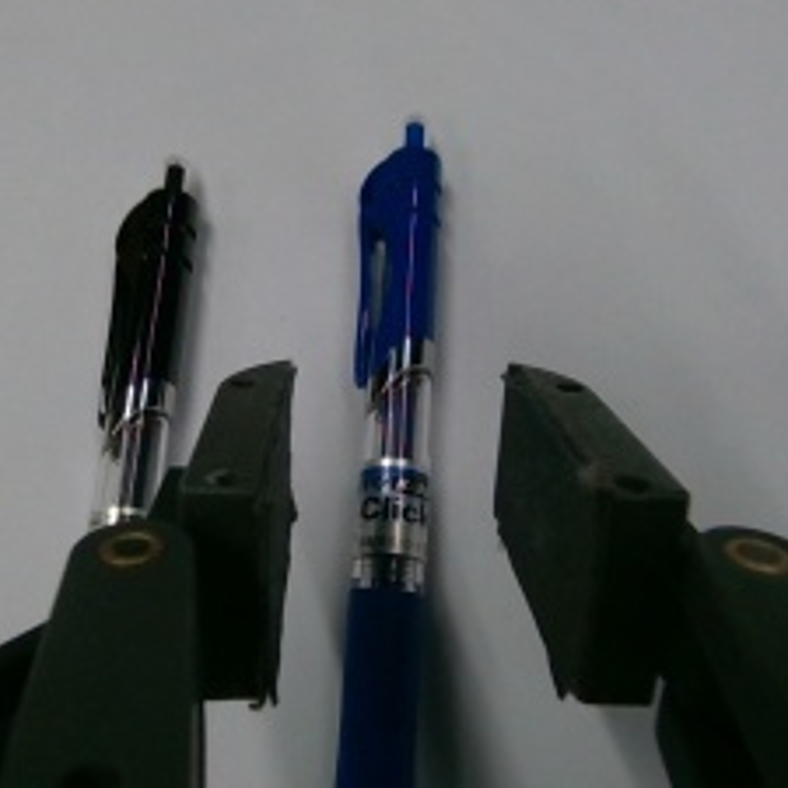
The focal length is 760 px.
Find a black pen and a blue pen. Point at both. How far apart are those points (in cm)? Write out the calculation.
Black pen: pixel (155, 236), depth ≈ 15.0 cm
Blue pen: pixel (390, 348), depth ≈ 13.4 cm
Difference across the image ≈ 5.0 cm
Depth difference = 15.0 - 13.4 = 1.6 cm
Straight-line distance = sqrt(difference across the image^2 + depth difference^2) = sqrt(5.0^2 + 1.6^2) = 5.2 cm
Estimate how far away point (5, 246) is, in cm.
16.8
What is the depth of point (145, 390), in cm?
13.7
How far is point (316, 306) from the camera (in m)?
0.150
